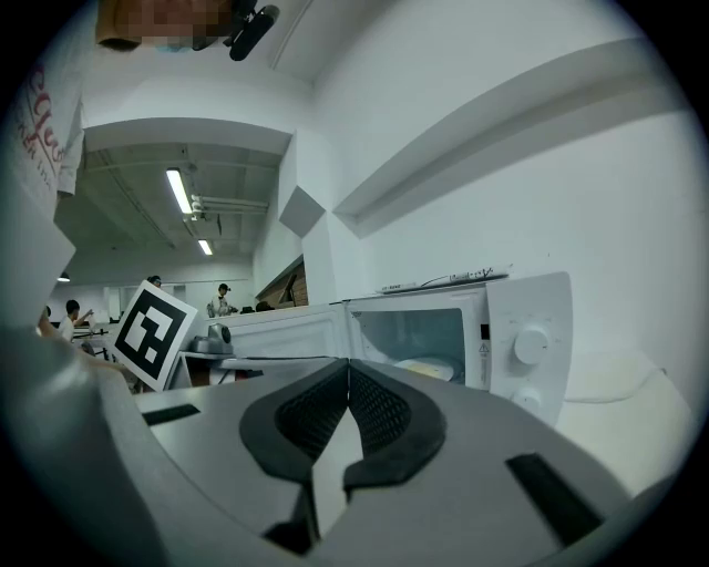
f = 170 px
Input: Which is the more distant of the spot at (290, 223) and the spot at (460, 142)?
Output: the spot at (290, 223)
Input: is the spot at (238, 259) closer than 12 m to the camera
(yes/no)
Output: yes
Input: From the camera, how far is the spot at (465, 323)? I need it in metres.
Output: 0.217 m
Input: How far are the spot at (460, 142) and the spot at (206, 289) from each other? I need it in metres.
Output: 6.638 m
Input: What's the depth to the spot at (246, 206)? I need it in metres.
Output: 2.720 m
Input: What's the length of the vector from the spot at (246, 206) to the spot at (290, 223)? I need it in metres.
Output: 2.516 m
